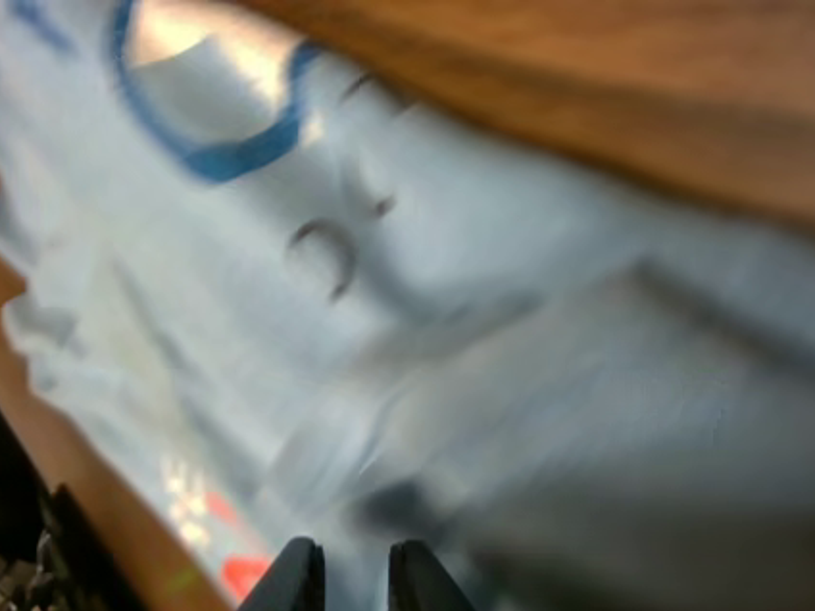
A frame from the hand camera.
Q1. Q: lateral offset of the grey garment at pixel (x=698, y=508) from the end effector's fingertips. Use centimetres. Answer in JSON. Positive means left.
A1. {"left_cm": -4.7}

